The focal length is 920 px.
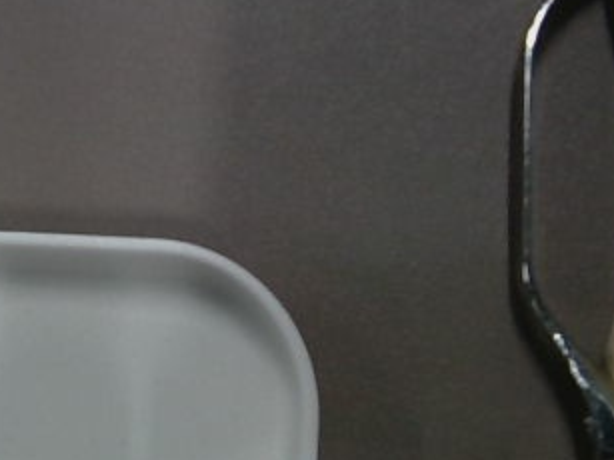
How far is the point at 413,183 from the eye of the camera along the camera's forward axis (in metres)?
0.197

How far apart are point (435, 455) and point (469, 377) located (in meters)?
0.017

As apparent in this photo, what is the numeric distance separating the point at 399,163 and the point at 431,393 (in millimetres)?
48

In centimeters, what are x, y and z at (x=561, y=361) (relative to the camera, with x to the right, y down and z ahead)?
(4.9, 2.6, 18.8)

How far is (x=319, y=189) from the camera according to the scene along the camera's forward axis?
198 millimetres

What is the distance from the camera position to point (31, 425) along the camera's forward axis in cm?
19.4

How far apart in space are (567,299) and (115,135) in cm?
10.1

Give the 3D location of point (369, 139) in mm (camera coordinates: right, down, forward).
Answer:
(13, -19, 199)

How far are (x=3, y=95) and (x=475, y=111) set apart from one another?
10.4cm

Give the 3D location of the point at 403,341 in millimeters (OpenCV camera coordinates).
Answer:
(19, 23, 193)

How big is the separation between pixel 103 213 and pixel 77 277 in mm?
15

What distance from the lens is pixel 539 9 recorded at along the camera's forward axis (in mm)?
198

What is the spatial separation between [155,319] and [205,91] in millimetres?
51

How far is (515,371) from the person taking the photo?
19.1 centimetres

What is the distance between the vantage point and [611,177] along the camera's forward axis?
0.194m

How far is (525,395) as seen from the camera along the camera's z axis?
7.51 inches

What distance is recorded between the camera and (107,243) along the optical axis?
0.197 metres

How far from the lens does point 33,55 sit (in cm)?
20.5
